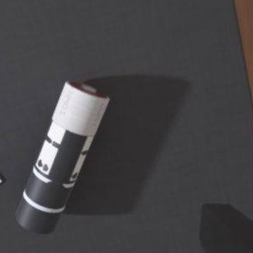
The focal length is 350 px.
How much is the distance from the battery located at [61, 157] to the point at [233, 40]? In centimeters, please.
9.7 centimeters.
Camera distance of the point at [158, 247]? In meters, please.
0.197 meters.
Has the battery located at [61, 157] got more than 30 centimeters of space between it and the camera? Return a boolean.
False
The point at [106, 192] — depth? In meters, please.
0.184 meters.
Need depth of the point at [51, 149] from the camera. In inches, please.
6.0 inches.
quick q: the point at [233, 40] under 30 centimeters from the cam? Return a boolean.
True
